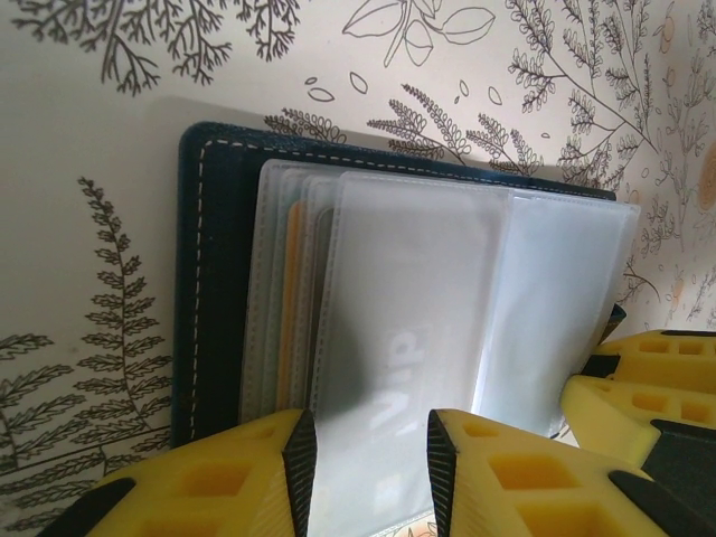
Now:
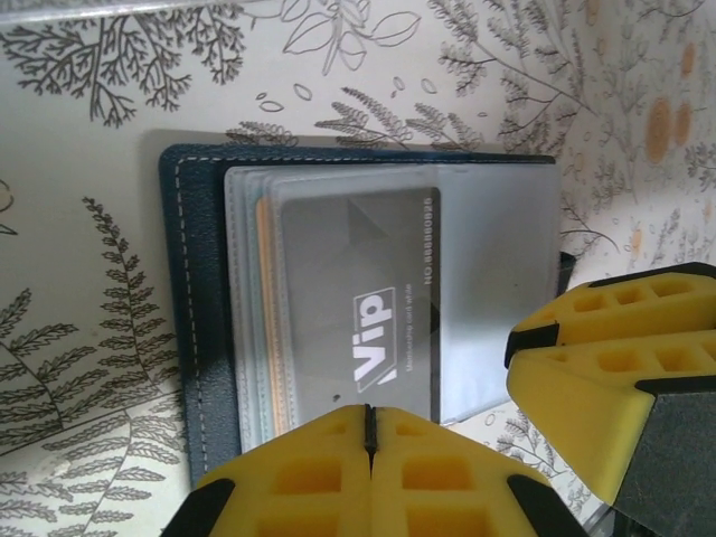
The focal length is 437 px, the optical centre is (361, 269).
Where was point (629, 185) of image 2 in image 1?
[678, 230]
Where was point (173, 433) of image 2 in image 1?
hidden
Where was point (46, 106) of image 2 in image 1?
[46, 57]
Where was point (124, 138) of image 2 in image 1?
[141, 109]
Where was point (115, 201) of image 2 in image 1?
[120, 188]
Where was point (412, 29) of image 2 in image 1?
[485, 28]
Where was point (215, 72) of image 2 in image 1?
[261, 44]
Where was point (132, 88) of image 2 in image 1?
[158, 50]
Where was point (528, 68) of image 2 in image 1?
[597, 91]
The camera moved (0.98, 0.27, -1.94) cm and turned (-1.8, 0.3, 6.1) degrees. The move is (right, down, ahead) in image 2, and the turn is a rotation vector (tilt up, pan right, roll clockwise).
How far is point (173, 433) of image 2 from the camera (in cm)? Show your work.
Same point in image 1: hidden, so can't triangulate
Depth ≈ 10.8 cm
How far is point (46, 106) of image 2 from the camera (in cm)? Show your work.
Same point in image 1: (46, 57)
Lens distortion: small
Without the rotation = (46, 57) rotated by (1.8, -0.3, -6.1) degrees = (16, 75)
Shift in y = 75 - 106 = -31 px
Pixels from centre = 75 - 269 = -194 px
Depth = (focal length × move down - pixels from centre × move ahead) / shift = (437 × 0.27 - (-194) × (-1.94)) / (-31) = (117.99 - 376.36) / (-31) = -258.37 / (-31) = 8.3 cm
